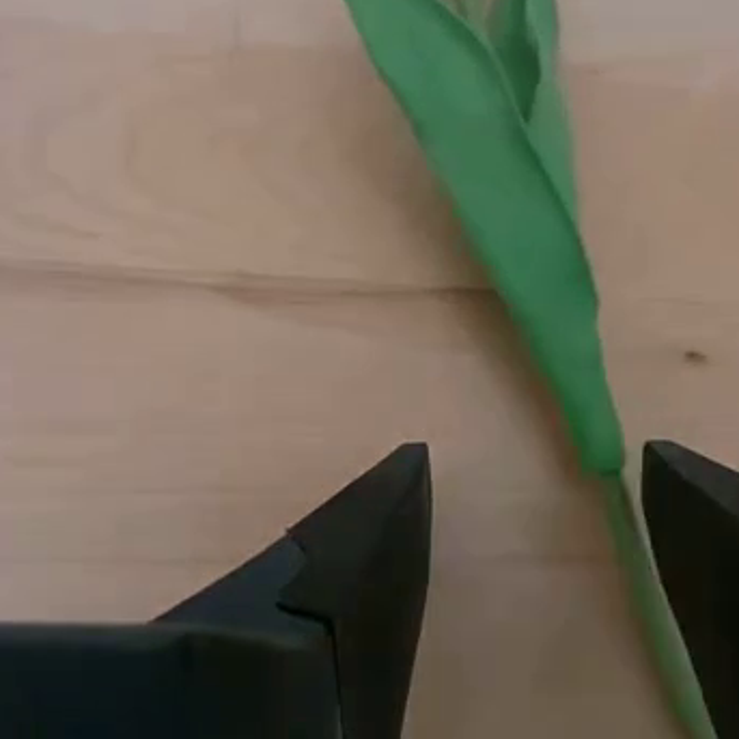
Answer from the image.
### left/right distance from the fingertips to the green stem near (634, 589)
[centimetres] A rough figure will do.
2 to the right

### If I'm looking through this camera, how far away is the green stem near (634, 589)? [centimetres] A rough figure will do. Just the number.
12

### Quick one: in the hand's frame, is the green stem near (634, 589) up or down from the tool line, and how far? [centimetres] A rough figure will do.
2 down

